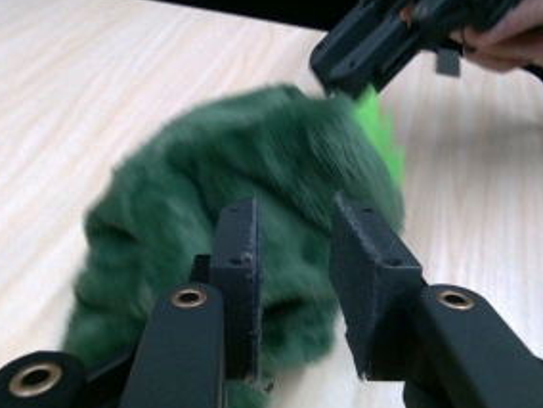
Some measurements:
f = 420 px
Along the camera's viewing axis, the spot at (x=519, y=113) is 34 centimeters out.
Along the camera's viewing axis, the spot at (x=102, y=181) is 27 centimeters out.
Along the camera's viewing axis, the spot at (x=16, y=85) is 34 centimeters out.
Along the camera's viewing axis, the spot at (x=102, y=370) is 6 centimeters out.
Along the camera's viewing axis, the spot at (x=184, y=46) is 40 centimeters out.
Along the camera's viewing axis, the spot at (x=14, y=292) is 21 centimeters out.
